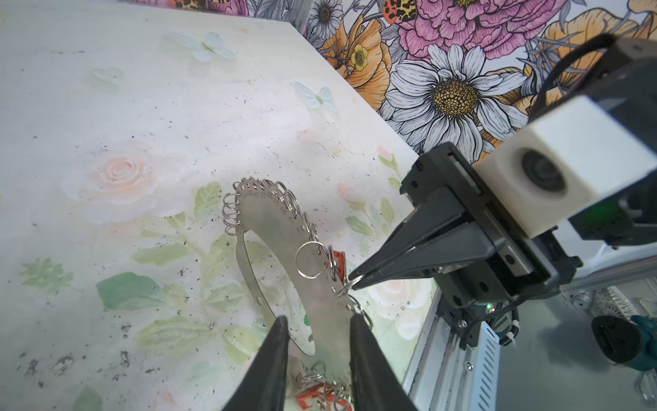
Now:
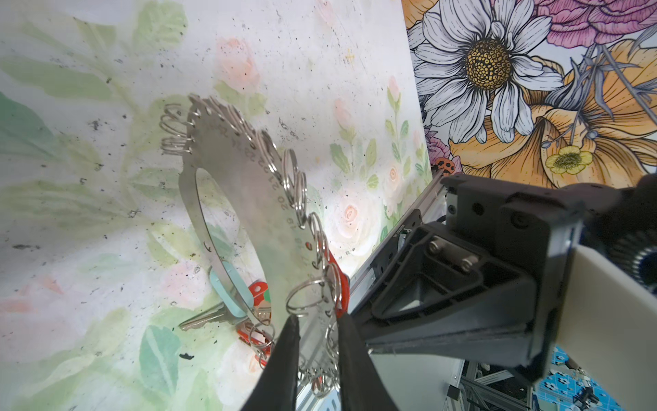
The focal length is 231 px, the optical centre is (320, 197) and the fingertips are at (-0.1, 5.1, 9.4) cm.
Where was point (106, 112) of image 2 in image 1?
[186, 262]
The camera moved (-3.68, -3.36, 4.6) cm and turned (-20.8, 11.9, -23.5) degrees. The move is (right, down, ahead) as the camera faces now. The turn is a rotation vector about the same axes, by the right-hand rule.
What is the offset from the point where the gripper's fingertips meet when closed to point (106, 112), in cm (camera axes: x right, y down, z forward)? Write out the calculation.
Same point in image 1: (186, 262)
Lens distortion: small, but non-square pixels can throw off triangulation
Estimated depth ≈ 15.5 cm
Right of the camera ≈ -14.3 cm
Down from the camera ≈ -5.4 cm
From the fingertips = (right, down, depth) - fingertips = (-14.3, -5.4, 15.5) - (-0.1, 5.1, 9.4) = (-14.2, -10.5, 6.1) cm
Would closing now pinch that exact spot? no
